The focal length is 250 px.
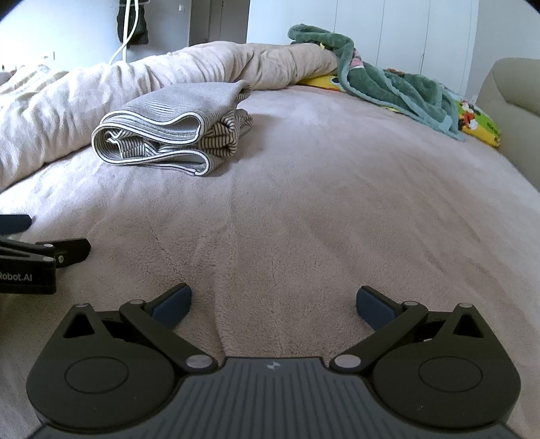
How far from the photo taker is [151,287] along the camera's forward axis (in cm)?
13.3

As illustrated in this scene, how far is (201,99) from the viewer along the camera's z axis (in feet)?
0.86

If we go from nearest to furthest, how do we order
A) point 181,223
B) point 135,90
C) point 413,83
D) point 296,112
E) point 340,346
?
1. point 340,346
2. point 181,223
3. point 135,90
4. point 296,112
5. point 413,83

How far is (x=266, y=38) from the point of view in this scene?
2008 millimetres

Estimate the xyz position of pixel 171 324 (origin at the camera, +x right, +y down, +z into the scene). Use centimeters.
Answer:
(-4.6, 4.3, 9.9)

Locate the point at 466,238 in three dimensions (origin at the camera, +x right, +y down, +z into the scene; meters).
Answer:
(0.205, 0.011, 0.208)

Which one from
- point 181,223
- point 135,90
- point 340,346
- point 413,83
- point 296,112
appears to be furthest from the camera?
point 413,83

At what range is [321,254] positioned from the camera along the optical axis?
0.17m

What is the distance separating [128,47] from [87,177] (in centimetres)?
277.9

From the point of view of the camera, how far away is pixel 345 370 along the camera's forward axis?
0.05 m

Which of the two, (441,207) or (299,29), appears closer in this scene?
(441,207)

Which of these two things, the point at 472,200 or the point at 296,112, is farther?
the point at 296,112

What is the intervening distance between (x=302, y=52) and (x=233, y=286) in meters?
1.03

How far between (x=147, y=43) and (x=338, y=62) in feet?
7.35

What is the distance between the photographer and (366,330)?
5.01 inches

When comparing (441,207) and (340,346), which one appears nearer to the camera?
(340,346)

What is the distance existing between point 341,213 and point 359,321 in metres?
0.11

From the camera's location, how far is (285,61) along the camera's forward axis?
30.80 inches

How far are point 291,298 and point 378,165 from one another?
0.26m

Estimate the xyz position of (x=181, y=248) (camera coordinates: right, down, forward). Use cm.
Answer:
(-6.5, 1.4, 16.2)

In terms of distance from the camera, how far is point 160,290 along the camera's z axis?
0.13 meters

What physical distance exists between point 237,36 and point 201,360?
411.3 centimetres

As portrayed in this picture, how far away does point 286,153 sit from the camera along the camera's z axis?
308mm
